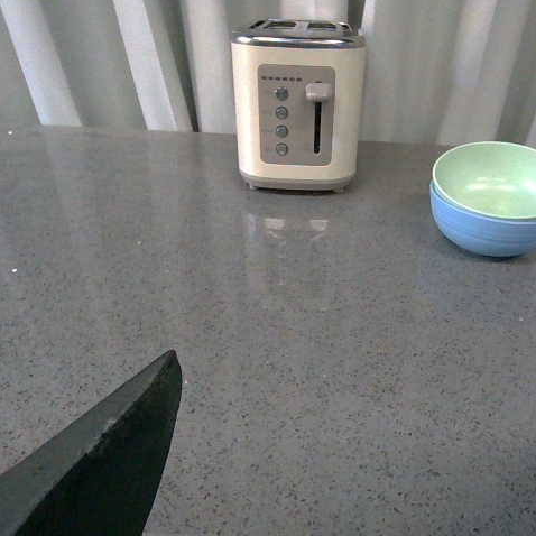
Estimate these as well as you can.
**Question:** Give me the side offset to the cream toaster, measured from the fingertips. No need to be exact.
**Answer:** About 3 centimetres left, I think.

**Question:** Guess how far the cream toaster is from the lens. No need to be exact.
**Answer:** The depth is 48 centimetres.

